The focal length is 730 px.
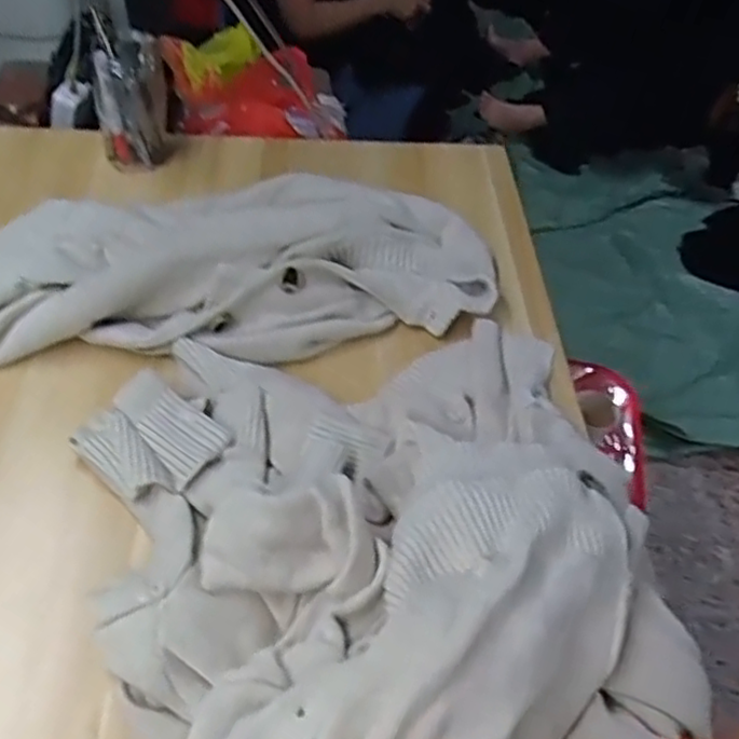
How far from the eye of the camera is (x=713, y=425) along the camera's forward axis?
1.613 metres

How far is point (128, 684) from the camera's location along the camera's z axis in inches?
19.83

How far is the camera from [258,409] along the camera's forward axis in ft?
2.230

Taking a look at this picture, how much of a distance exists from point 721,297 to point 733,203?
0.411 m

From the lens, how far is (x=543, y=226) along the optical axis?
2.040 meters

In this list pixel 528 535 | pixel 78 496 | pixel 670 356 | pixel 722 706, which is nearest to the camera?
pixel 528 535

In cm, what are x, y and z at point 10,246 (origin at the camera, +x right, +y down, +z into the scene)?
(-37.8, -12.9, 74.5)

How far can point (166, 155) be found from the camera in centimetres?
93.8

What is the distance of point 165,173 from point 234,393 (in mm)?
375

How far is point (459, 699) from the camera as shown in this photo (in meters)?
0.444

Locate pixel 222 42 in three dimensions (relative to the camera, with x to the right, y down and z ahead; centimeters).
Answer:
(-23.7, -52.8, 116.0)

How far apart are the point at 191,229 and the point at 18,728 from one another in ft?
1.610

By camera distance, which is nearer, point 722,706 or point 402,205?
point 402,205

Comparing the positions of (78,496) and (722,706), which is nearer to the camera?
(78,496)

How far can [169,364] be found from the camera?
707mm

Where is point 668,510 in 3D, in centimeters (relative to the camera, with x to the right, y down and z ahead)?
(59.6, 28.3, 150.8)

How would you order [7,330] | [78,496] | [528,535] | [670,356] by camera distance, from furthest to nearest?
1. [670,356]
2. [7,330]
3. [78,496]
4. [528,535]

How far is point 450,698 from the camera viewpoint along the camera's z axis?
442 mm

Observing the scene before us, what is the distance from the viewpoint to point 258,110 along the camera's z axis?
1029 millimetres

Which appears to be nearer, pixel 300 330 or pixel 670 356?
pixel 300 330

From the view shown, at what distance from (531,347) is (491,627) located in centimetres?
36.3

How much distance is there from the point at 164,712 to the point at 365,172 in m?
0.718

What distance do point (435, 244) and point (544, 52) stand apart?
1.969 metres
